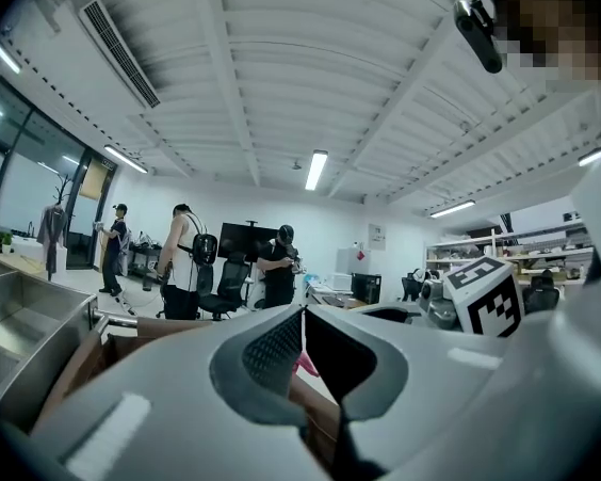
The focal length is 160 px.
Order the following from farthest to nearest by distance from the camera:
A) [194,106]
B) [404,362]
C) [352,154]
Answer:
[352,154] → [194,106] → [404,362]

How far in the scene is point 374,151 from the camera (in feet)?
7.74

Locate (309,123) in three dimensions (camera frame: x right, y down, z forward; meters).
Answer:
(0.127, -1.697, 1.982)

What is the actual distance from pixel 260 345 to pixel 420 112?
8.982 feet

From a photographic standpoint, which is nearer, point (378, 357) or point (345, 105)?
point (378, 357)

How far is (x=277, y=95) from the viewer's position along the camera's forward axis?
1.55 meters

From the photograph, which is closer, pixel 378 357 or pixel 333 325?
pixel 378 357

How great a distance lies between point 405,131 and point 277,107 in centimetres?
190.1

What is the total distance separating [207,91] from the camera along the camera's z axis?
1.41 metres

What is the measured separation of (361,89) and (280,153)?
1714 millimetres

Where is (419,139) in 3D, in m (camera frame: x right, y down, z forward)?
(1.871, -1.551, 1.876)

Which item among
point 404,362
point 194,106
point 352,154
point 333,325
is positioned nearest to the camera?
point 404,362

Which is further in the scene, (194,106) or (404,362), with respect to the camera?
(194,106)

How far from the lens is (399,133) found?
1.89m

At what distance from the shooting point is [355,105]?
5.224 ft

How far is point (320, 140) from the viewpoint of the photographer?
2.29 meters

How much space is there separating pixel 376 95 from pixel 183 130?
302.6 cm

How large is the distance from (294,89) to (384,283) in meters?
4.03

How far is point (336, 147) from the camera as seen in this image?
7.929ft

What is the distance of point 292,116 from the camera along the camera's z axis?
1888 mm

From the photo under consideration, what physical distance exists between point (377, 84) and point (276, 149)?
74.32 inches

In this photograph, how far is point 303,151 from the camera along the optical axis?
2.60 metres

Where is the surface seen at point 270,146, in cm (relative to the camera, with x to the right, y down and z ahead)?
(-53.9, -162.7, 250.4)
